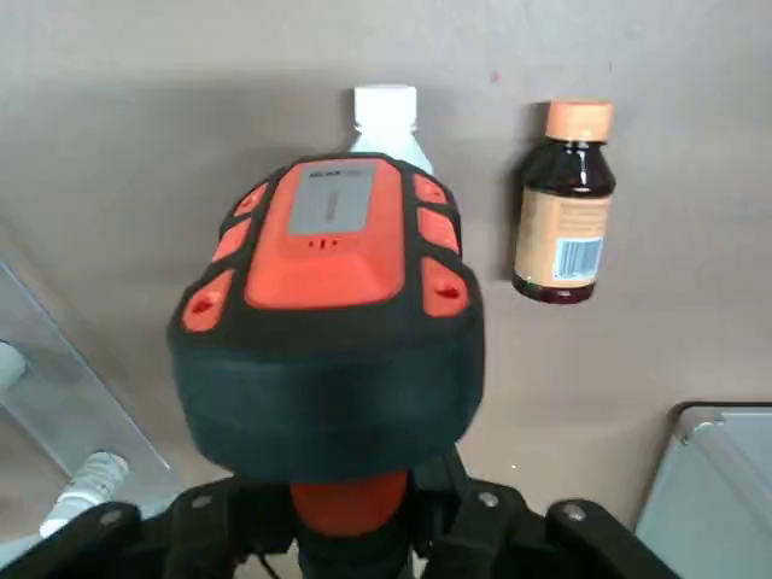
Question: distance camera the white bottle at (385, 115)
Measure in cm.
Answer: 20.9 cm

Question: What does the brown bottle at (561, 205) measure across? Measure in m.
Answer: 0.041 m

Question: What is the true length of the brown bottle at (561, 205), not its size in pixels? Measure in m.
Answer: 0.097 m

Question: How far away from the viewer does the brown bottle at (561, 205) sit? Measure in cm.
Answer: 22.3 cm

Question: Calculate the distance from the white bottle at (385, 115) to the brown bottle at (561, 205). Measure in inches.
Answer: 3.7 in

